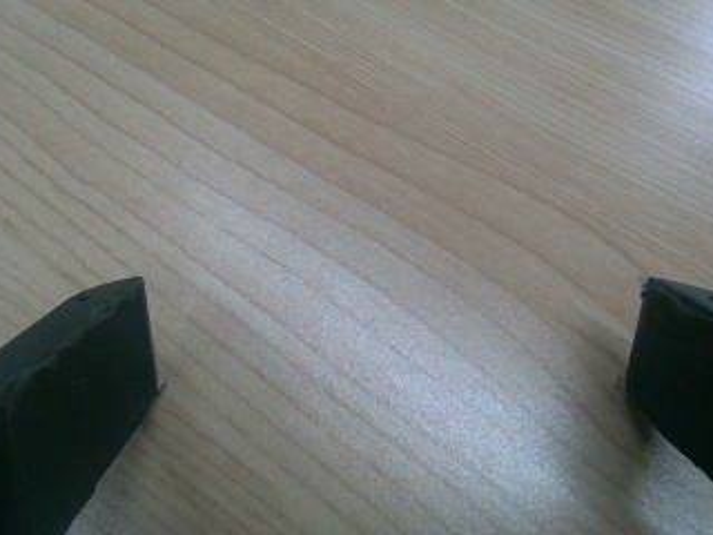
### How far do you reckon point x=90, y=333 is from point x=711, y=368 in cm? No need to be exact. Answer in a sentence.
Point x=711, y=368 lies at a distance from point x=90, y=333 of about 9 cm.

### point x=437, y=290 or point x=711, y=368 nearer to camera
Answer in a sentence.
Point x=437, y=290 and point x=711, y=368 differ in depth, and the closer of them is point x=711, y=368.

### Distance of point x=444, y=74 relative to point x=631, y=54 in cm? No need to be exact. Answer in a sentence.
From point x=631, y=54 to point x=444, y=74 it is 5 cm.

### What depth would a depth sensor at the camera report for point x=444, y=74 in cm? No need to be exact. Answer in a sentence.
The z-distance from the camera to point x=444, y=74 is 13 cm.

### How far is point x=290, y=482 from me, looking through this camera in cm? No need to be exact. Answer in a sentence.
Point x=290, y=482 has a depth from the camera of 9 cm.

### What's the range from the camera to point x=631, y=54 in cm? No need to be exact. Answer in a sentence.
From the viewpoint of this photo, point x=631, y=54 is 14 cm away.

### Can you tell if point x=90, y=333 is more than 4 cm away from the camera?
Yes.

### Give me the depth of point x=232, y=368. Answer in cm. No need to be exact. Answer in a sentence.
From where the picture was taken, point x=232, y=368 is about 10 cm away.

